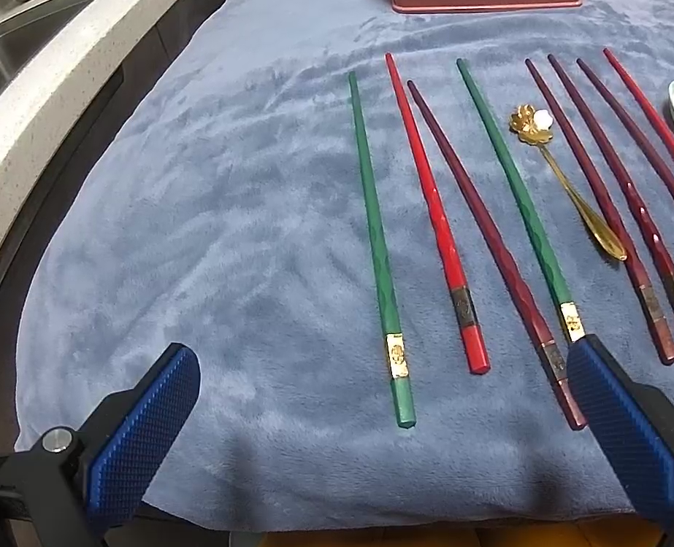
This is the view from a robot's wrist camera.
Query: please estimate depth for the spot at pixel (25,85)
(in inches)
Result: The z-distance from the camera to the spot at pixel (25,85) is 13.1 inches.
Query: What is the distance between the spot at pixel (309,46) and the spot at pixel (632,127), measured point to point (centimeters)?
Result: The spot at pixel (309,46) and the spot at pixel (632,127) are 26.1 centimeters apart.
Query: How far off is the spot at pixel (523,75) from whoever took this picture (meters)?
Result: In this image, the depth of the spot at pixel (523,75) is roughly 0.273 meters.
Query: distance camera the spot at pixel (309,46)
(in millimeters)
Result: The camera sees the spot at pixel (309,46) at a depth of 341 millimeters.
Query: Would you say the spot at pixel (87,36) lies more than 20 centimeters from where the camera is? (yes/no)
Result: Yes
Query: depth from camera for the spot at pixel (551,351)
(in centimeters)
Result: The camera sees the spot at pixel (551,351) at a depth of 17.1 centimeters.
